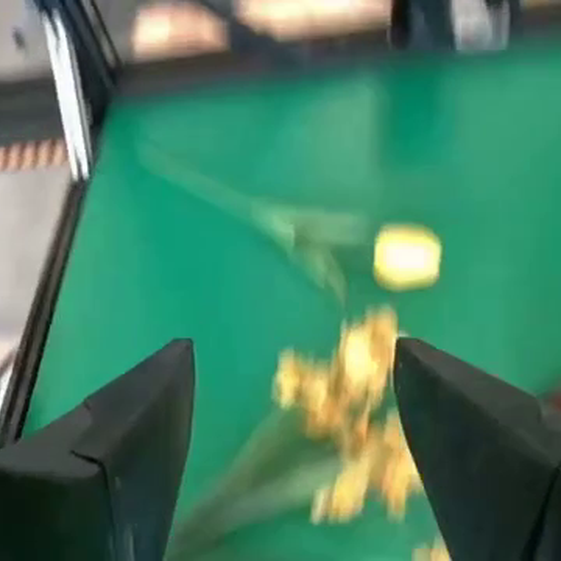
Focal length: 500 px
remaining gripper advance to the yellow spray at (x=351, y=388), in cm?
17.7 cm
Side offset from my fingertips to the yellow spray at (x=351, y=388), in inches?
right 2.2 in
